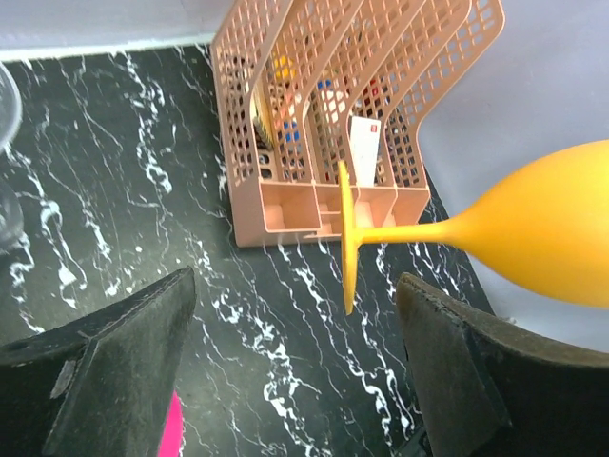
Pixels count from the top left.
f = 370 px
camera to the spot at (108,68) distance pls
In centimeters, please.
47.9 cm
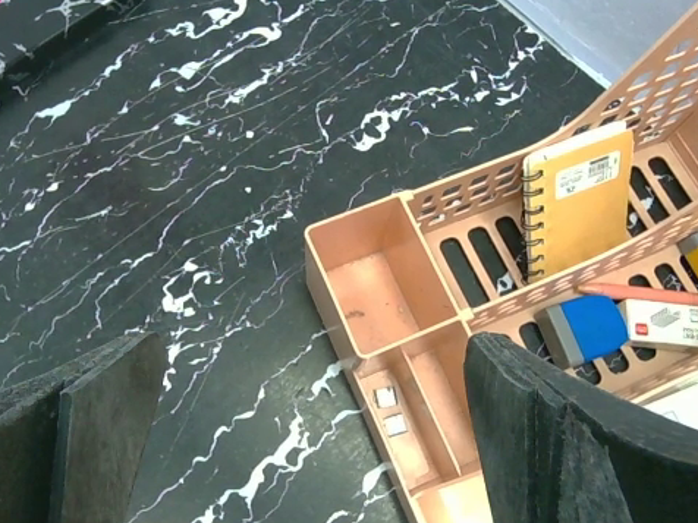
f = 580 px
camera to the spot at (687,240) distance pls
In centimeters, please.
42.8 cm
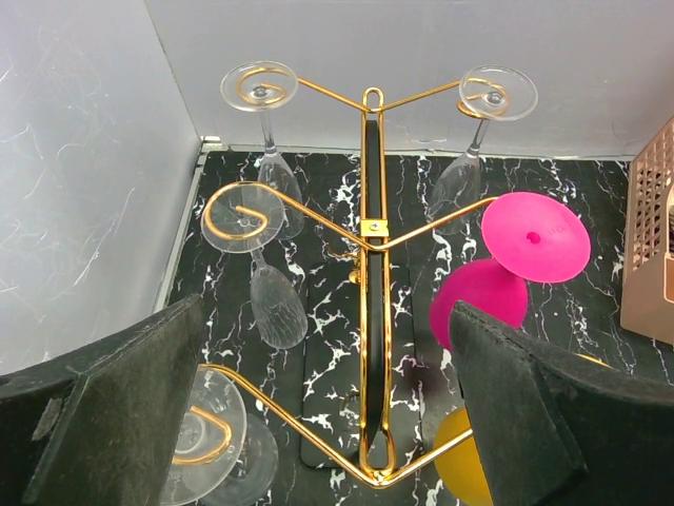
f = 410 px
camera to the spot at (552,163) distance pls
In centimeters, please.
69.8 cm
